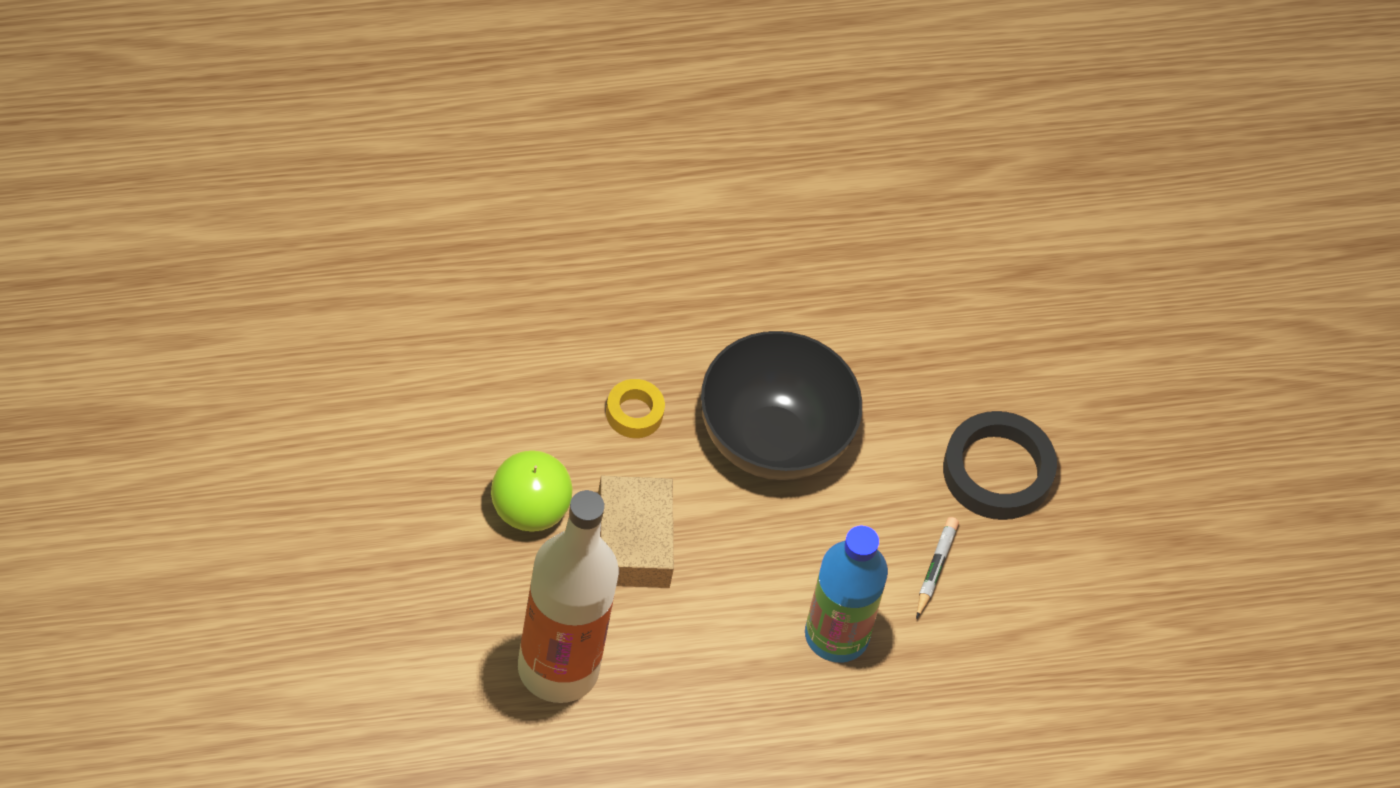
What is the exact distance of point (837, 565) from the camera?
4729 millimetres

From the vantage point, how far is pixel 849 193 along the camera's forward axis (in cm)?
511.3

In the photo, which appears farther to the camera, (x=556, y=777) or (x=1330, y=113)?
(x=1330, y=113)

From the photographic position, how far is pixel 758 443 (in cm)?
495.0

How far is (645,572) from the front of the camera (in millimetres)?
4836

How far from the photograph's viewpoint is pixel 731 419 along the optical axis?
495.7 cm

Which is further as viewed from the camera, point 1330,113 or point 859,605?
point 1330,113

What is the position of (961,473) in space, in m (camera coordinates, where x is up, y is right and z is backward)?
(-0.075, 0.247, -4.934)

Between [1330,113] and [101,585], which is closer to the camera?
[101,585]

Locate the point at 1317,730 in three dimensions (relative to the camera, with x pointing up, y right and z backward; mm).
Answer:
(-314, 575, -4859)

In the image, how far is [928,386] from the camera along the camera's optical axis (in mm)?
5008

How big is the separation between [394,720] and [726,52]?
0.823m

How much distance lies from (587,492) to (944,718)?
0.471 metres

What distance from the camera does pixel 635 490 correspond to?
486.9 centimetres

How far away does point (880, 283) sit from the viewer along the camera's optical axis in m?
5.062

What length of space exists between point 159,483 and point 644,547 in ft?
1.499

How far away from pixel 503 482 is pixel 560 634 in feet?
0.701
